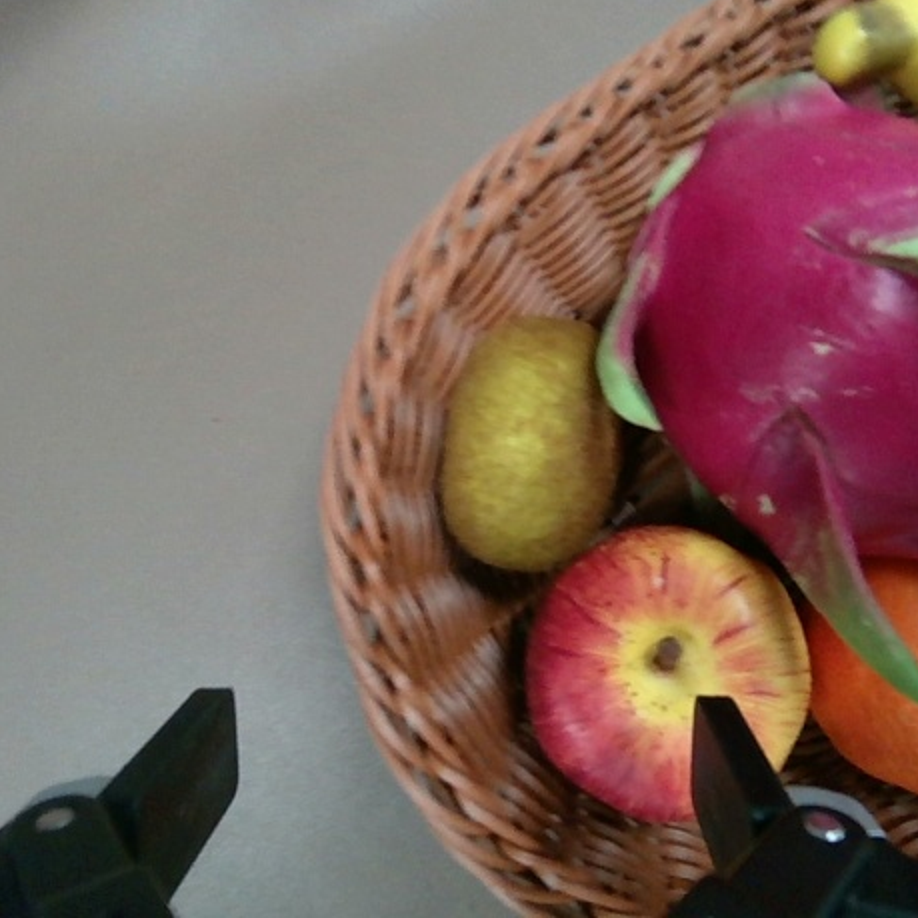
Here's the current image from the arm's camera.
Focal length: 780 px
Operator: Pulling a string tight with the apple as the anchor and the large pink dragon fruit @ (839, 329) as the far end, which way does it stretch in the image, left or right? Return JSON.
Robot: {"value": "right"}
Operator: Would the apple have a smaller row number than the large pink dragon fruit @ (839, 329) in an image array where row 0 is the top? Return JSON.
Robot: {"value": "no"}
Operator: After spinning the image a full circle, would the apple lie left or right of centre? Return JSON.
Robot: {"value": "right"}
